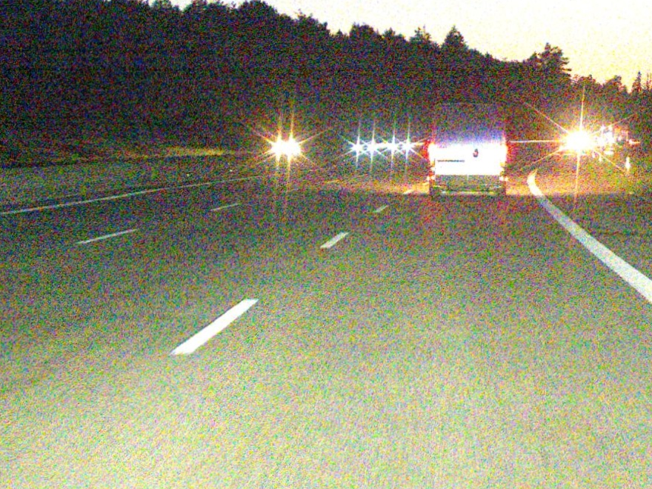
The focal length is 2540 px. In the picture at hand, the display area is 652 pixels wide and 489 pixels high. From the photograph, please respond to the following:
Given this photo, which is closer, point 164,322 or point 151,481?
point 151,481

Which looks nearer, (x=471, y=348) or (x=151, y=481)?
(x=151, y=481)

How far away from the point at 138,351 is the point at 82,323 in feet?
8.48

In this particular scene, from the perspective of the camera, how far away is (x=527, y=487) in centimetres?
1113

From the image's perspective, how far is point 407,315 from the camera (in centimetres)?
2149

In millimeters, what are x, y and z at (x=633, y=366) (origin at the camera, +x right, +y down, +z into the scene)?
(2070, 819, 17036)

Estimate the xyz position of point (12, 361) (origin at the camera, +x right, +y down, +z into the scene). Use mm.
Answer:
(-2044, 759, 16773)

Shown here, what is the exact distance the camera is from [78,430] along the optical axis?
42.9 feet

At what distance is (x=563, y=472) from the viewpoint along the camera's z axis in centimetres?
1164

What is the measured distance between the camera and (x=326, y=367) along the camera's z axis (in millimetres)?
16654

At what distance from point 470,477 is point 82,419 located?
9.30 ft

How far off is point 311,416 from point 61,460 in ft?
7.47

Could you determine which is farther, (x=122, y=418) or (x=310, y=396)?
(x=310, y=396)

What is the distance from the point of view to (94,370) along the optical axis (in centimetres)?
1633

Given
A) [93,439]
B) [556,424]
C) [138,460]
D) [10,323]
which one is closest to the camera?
[138,460]

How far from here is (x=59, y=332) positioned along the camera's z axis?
1921 centimetres

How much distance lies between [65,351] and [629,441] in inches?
230

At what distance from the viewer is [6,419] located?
13.5 metres

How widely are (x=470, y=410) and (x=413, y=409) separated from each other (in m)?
0.34

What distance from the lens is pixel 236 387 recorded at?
1522 centimetres

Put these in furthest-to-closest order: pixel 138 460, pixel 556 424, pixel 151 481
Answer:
pixel 556 424 → pixel 138 460 → pixel 151 481

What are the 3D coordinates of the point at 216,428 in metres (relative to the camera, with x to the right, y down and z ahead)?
(-0.56, 0.94, 13.19)

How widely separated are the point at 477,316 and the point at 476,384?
5.97 m
